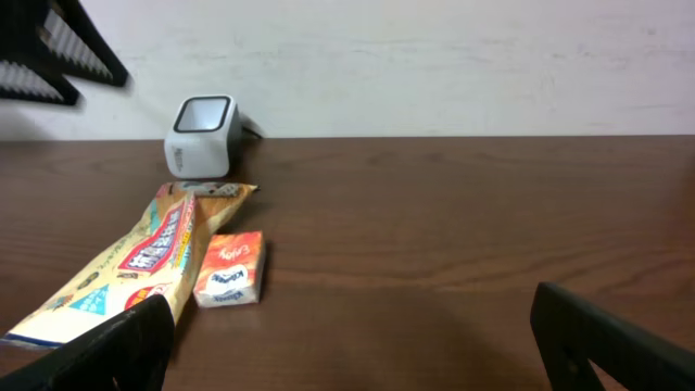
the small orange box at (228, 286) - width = 5.4 cm
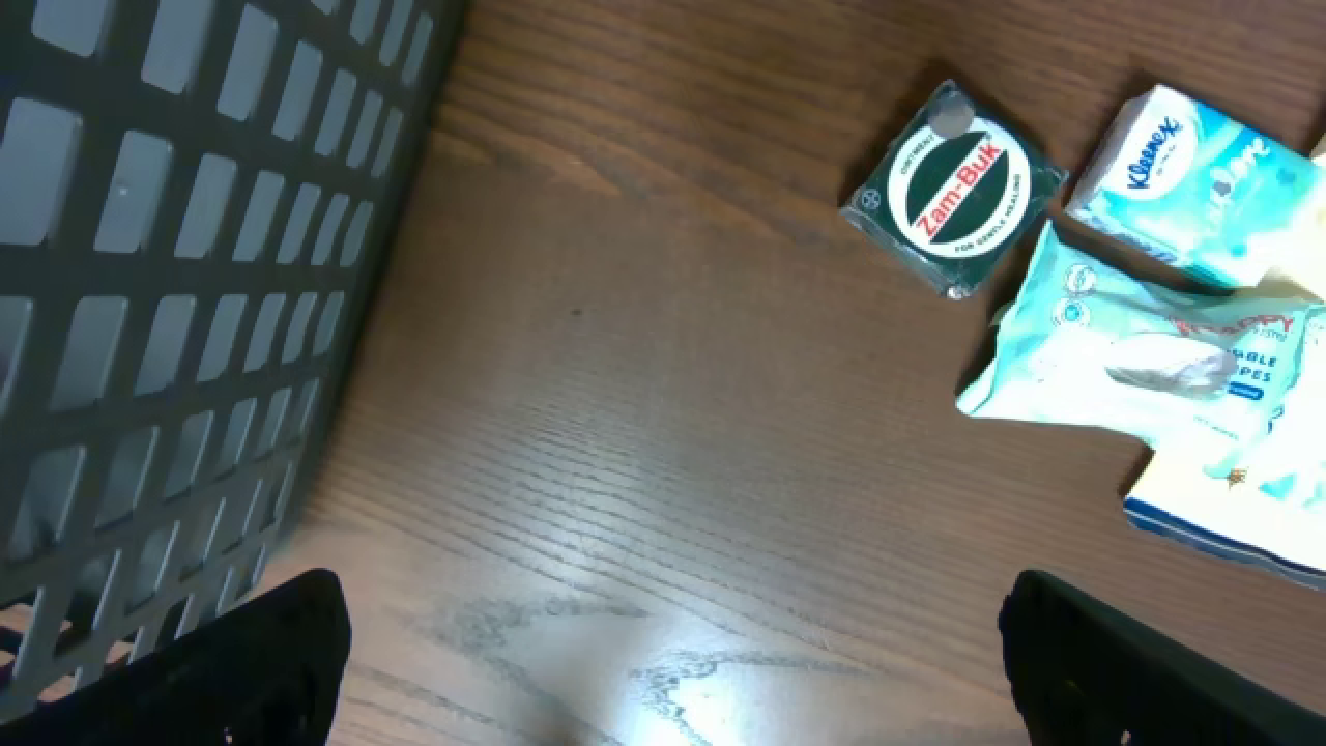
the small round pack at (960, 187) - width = 6.2 cm
